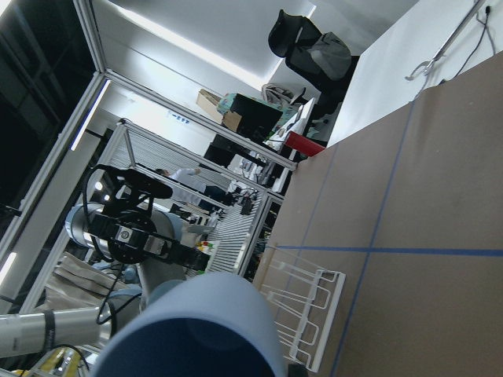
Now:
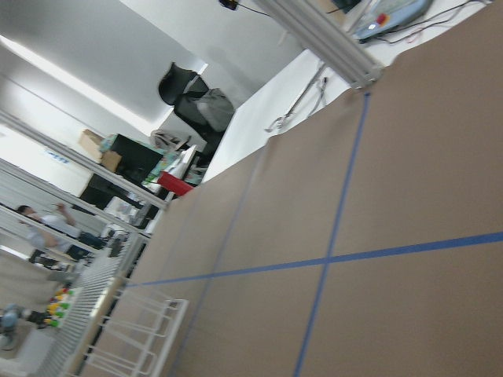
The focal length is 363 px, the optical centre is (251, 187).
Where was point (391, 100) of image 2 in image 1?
out of view
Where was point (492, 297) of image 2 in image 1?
out of view
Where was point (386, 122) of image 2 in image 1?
out of view
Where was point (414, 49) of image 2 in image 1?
out of view
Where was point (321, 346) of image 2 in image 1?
out of view
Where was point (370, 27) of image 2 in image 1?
out of view
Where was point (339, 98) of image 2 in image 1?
out of view
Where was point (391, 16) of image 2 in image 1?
out of view
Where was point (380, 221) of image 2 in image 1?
out of view
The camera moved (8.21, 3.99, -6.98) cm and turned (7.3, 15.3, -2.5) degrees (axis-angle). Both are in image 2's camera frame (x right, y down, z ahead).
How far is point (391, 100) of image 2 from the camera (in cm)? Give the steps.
In image 1: out of view, so can't triangulate
Estimated depth ≈ 64.5 cm
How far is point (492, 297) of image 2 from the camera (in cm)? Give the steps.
In image 1: out of view, so can't triangulate
Estimated depth ≈ 32.8 cm
